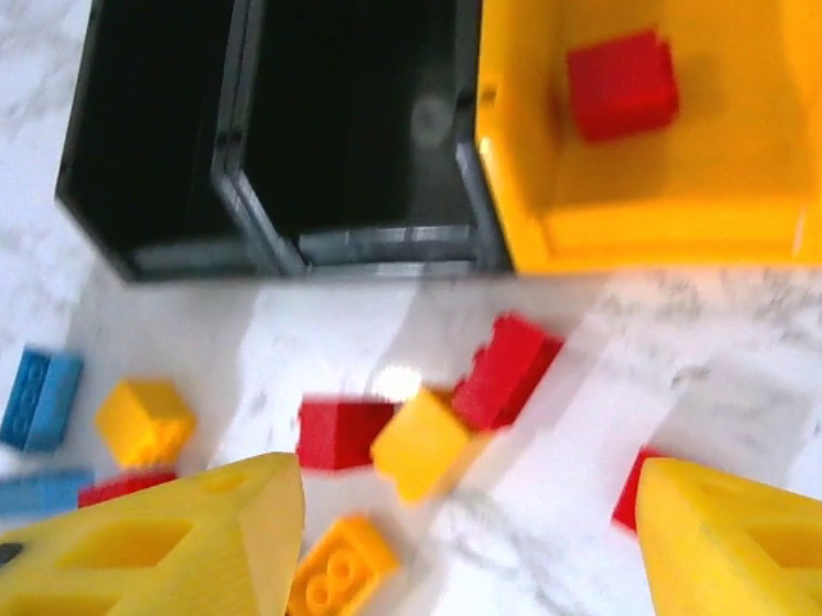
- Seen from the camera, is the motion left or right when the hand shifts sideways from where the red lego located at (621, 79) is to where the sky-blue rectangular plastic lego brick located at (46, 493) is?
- left
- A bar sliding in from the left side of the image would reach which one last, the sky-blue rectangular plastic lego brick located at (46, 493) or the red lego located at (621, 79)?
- the red lego
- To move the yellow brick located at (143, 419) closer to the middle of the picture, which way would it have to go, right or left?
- right
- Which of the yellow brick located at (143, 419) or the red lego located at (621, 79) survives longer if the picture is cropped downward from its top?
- the yellow brick
